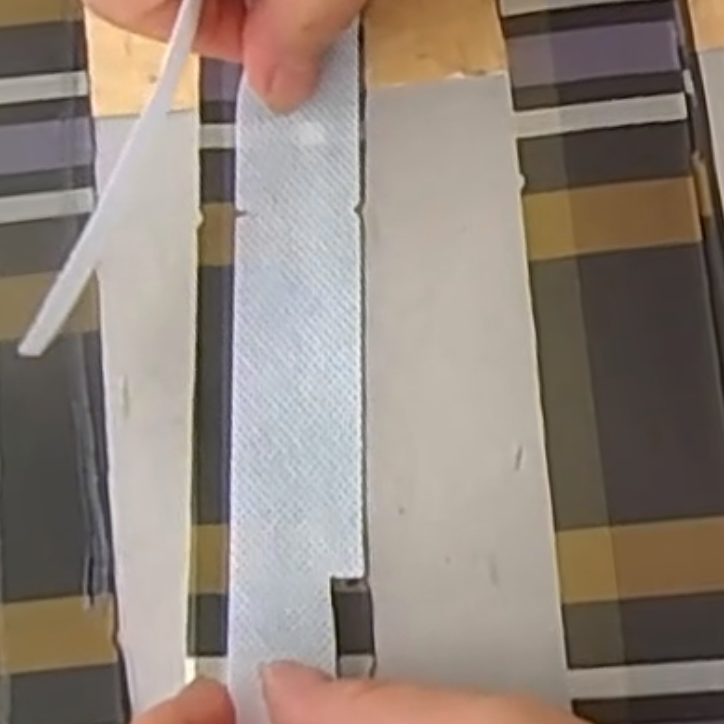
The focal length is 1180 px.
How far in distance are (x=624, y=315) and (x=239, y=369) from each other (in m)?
0.079

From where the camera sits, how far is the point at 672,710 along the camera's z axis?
21.9 centimetres

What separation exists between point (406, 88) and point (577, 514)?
0.318ft

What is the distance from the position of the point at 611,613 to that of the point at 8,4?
18.2 centimetres

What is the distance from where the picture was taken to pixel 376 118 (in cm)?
25.2

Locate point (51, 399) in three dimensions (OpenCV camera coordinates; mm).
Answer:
(-64, 7, 251)

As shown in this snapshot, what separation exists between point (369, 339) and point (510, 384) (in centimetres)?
3.1

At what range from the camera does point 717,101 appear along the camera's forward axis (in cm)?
24.4

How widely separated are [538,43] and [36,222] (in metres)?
0.113

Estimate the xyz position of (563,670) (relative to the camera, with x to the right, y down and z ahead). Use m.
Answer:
(0.039, 0.059, 0.229)

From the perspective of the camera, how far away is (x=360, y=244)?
24.9cm

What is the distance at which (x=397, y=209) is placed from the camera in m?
0.249

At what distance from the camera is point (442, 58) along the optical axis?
0.252 m

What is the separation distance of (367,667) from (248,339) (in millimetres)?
70

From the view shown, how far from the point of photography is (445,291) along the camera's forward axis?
247 mm

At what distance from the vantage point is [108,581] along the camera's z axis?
24.4cm

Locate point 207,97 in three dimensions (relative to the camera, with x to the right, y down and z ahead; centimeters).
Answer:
(-3.3, -5.7, 25.6)

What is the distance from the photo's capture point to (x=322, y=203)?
0.823ft
